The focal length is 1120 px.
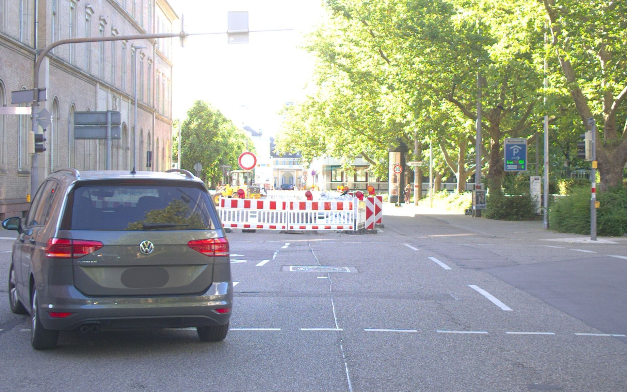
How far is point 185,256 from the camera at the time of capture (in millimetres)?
9292

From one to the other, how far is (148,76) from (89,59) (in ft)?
55.5

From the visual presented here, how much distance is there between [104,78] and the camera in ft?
158

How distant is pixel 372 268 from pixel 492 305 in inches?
216

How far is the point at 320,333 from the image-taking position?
11.2 meters

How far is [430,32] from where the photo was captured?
49223 millimetres

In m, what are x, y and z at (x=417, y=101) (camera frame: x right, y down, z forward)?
(5.94, -5.03, 62.57)

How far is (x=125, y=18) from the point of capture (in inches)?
2139

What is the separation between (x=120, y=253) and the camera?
9135 mm

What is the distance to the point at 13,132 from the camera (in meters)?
35.2

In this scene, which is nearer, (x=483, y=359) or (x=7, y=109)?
(x=483, y=359)

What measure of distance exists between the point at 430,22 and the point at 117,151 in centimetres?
1570

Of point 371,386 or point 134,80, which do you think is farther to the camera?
point 134,80

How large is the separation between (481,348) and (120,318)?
3443 millimetres

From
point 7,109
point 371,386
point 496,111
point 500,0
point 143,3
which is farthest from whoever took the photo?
point 143,3

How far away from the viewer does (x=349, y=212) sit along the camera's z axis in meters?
42.9

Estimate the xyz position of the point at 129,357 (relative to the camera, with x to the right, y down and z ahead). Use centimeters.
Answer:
(-156, 141, 959)

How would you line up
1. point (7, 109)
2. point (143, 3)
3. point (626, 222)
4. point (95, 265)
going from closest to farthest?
point (95, 265) < point (7, 109) < point (626, 222) < point (143, 3)

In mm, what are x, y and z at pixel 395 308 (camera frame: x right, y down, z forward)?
(1000, 1379, 13339)

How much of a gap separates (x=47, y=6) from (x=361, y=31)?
1936 cm

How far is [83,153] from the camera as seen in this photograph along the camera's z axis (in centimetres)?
4500

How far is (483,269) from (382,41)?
37952mm

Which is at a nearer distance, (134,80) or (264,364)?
(264,364)
